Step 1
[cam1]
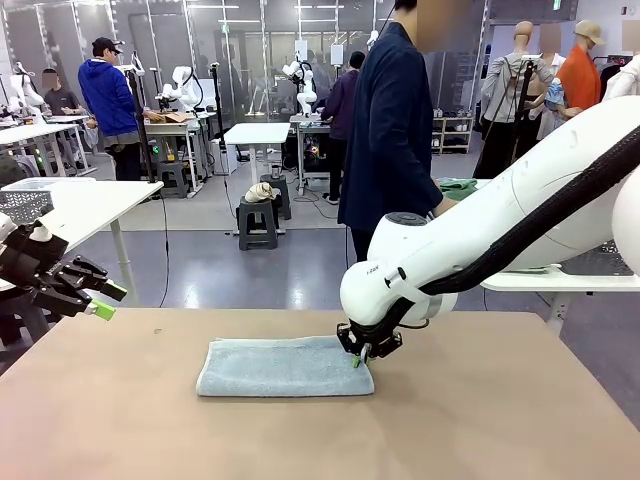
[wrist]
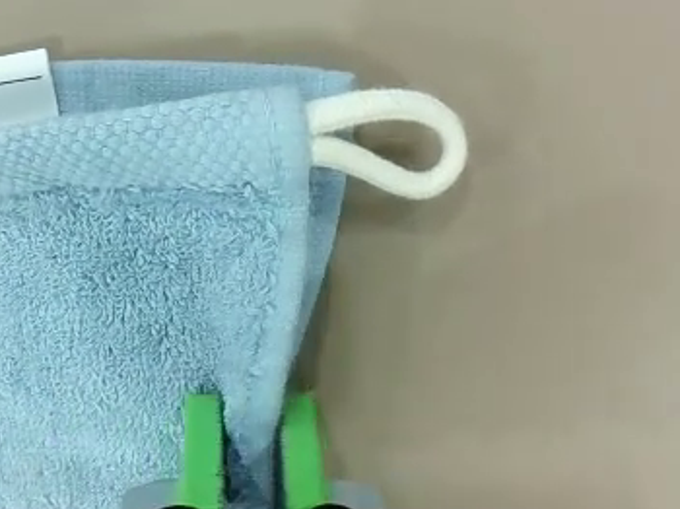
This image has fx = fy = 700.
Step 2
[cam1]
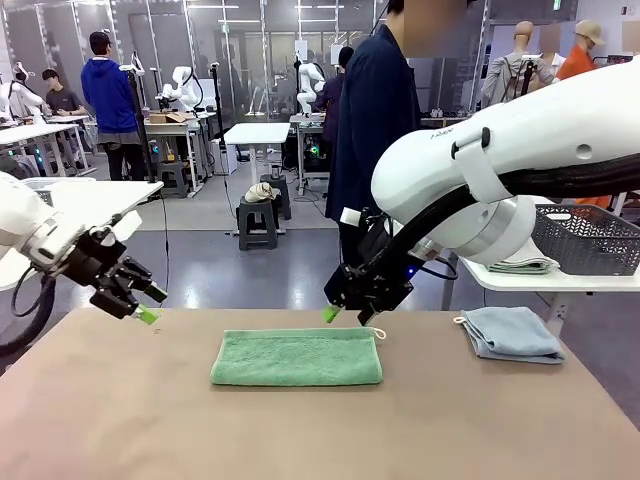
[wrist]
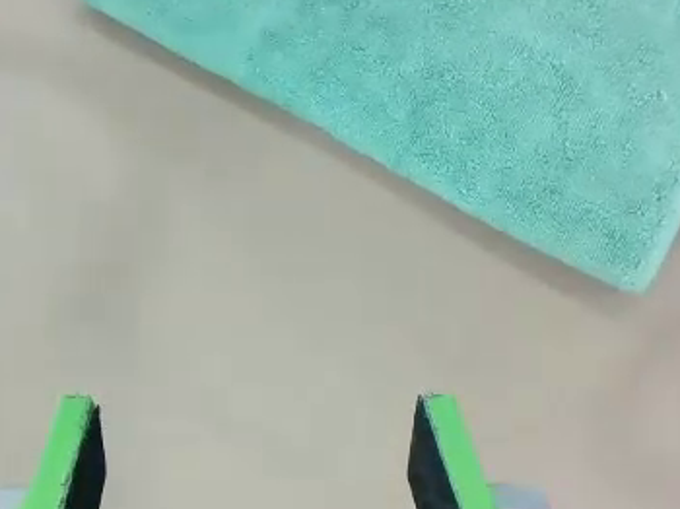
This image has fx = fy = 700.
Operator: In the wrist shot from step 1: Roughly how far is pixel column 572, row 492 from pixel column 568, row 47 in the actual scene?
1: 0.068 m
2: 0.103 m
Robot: 2
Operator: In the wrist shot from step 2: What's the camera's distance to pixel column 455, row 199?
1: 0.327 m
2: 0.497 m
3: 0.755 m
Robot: 1
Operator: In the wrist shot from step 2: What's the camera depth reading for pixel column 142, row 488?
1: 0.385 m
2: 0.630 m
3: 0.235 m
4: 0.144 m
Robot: 1
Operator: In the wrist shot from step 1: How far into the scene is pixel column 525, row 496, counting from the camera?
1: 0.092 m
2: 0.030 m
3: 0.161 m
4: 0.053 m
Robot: 3
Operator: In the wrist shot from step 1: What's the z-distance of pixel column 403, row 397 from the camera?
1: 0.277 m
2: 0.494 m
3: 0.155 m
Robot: 3
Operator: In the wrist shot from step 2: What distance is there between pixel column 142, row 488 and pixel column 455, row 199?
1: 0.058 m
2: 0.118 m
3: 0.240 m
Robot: 3
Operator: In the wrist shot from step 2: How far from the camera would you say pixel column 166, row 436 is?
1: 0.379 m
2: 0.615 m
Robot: 1
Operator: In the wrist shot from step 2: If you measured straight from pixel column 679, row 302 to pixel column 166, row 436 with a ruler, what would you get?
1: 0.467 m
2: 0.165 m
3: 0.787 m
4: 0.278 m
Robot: 4
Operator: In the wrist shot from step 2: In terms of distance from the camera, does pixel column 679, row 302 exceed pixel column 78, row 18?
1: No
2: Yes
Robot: 1
